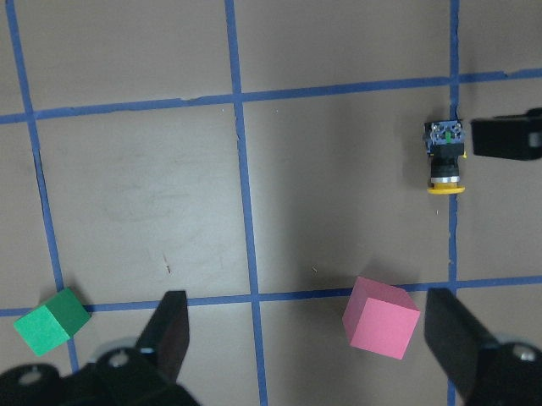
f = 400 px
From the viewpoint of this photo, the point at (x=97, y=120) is 45 centimetres away.
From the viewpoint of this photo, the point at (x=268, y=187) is 46 centimetres away.
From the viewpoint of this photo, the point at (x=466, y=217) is 46 centimetres away.
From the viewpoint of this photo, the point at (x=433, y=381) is 50 centimetres away.
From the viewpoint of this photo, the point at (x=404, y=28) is 42 centimetres away.
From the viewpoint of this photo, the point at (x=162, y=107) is 44 centimetres away.
